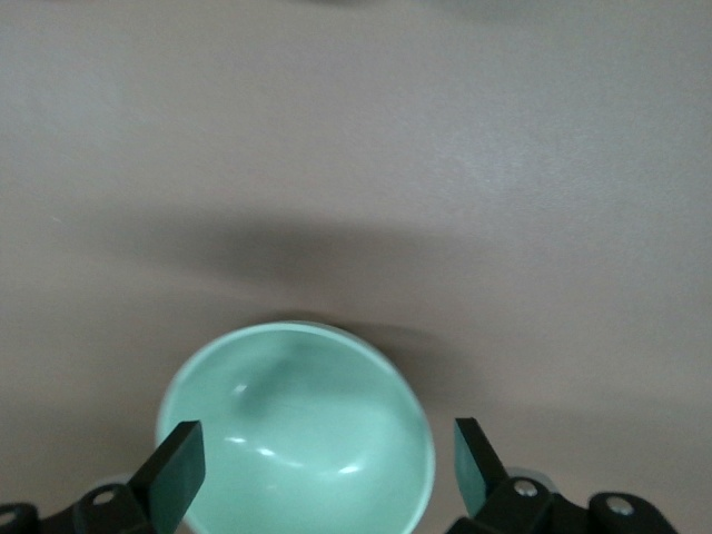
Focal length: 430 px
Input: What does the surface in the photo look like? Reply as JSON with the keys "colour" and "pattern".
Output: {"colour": "greyish beige", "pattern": "plain"}
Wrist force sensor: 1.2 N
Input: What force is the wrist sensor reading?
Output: 1.2 N
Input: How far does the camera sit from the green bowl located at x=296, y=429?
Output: Looks like 25.1 cm.
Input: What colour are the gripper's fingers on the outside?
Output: The gripper's fingers are black.
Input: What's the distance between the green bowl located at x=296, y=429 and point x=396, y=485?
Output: Around 6.5 cm, point to point.
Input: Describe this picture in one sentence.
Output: A shiny mint-green bowl sits on a plain greyish-beige surface, with two black gripper fingers reaching in at the bottom of the view.
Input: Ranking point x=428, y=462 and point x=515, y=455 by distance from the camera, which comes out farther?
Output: Point x=515, y=455 is the more distant one.
